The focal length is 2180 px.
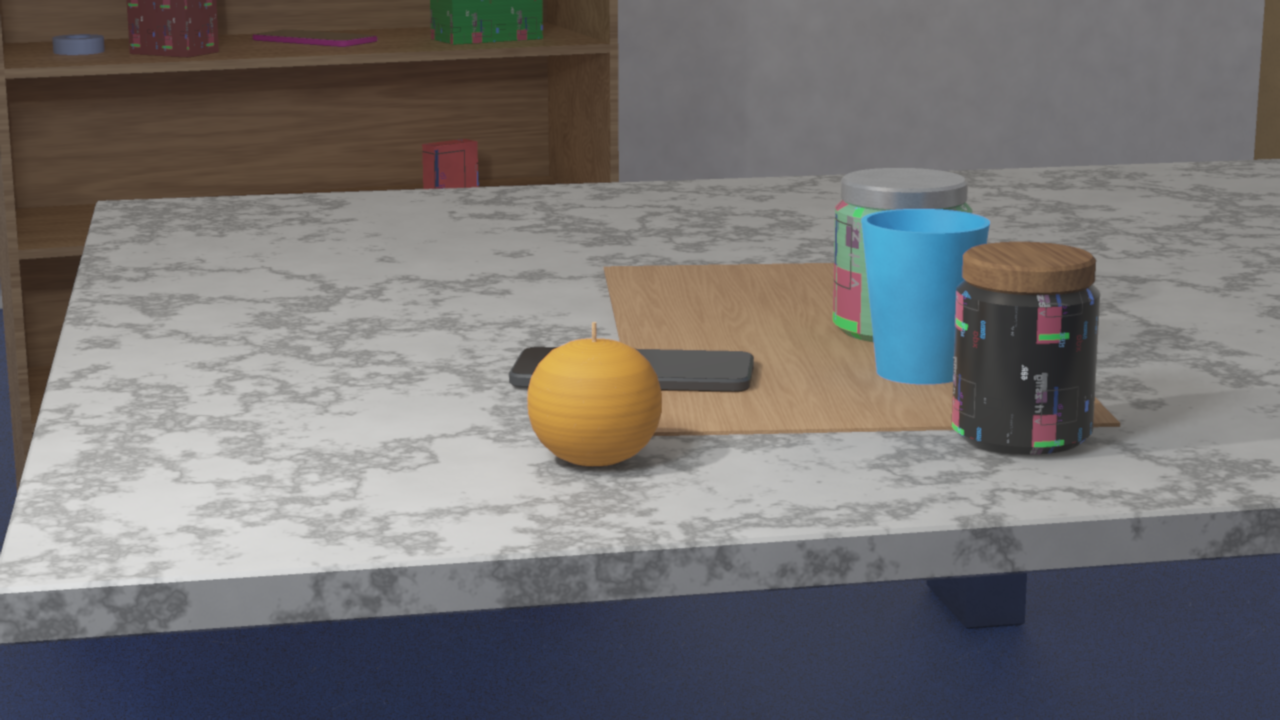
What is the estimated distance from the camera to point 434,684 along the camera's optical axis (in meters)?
2.52

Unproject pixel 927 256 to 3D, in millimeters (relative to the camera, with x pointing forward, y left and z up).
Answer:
(1266, -167, 60)

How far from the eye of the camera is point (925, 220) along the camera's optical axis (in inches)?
52.43

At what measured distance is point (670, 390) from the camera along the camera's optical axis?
1.28 m

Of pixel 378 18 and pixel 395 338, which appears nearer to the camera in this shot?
pixel 395 338

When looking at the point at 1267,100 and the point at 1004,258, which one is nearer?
the point at 1004,258

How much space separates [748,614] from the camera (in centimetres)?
273.4

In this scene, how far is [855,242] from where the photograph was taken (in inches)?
54.35

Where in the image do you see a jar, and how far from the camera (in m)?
(1025, 347), 1.139 m

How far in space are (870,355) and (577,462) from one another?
0.957ft

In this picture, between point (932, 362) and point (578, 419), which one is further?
point (932, 362)

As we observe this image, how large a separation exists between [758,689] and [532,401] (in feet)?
4.70

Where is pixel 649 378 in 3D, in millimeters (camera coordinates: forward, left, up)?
(1133, -5, -10)

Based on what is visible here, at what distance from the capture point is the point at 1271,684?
8.259 feet

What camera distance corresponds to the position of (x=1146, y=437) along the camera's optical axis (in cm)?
119.8

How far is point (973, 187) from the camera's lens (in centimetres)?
194.4

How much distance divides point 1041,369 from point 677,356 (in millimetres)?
264

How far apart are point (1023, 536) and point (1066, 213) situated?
80.7 centimetres
